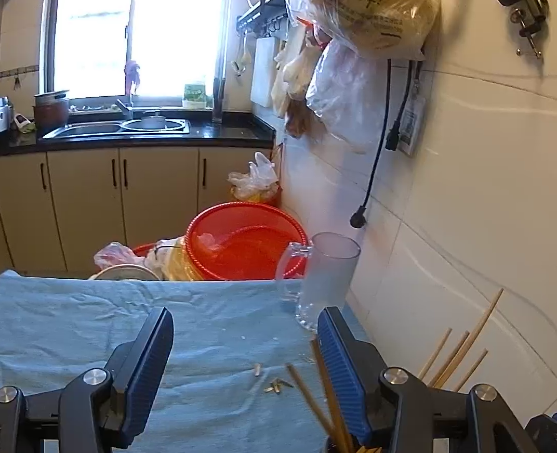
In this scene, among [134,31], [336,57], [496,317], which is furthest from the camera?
[134,31]

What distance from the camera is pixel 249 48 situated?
1549mm

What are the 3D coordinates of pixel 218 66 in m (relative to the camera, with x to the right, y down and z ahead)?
(-0.337, -0.952, 1.703)

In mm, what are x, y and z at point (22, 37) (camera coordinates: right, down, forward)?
(-1507, -1176, 1198)

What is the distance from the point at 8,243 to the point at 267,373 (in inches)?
65.73

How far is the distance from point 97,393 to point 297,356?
433mm

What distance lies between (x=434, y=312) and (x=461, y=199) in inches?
7.94

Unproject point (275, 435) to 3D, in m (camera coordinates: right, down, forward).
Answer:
(0.002, 0.257, 0.335)

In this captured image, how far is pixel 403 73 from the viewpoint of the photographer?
0.553m

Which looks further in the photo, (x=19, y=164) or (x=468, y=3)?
(x=19, y=164)

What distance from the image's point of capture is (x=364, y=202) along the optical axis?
706 mm

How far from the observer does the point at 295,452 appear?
316 millimetres

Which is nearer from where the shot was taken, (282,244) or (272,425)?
(272,425)

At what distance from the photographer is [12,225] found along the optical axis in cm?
123.2

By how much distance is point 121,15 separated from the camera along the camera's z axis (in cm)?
146.3

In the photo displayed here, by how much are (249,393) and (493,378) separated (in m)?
0.367

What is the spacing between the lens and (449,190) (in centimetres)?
48.1

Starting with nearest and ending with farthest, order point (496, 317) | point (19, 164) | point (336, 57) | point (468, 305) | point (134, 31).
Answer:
point (496, 317) < point (468, 305) < point (336, 57) < point (19, 164) < point (134, 31)

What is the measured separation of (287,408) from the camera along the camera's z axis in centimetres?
37.5

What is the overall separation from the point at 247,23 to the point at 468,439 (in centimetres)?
175.5

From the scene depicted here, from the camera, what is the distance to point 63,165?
1205mm

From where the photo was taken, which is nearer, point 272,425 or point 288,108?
point 272,425

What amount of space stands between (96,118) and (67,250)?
0.789 metres
